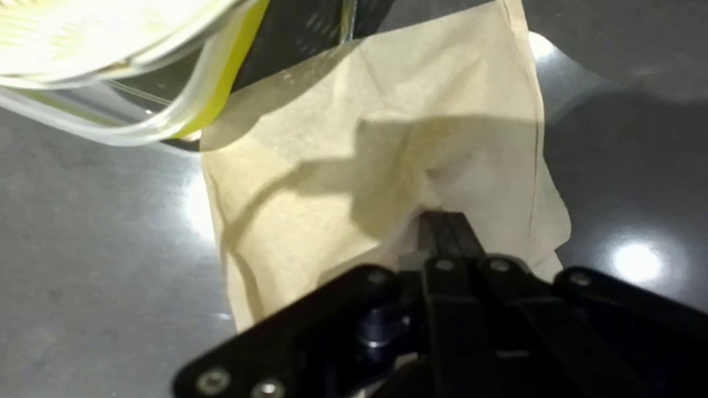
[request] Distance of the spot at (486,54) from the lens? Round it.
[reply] About 22 cm from the camera.
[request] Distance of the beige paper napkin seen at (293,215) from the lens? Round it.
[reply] About 22 cm from the camera.
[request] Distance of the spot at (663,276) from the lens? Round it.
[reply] About 24 cm from the camera.
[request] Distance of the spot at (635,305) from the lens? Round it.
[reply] About 11 cm from the camera.
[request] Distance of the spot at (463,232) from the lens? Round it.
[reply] About 15 cm from the camera.
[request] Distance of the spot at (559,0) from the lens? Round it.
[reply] About 23 cm from the camera.
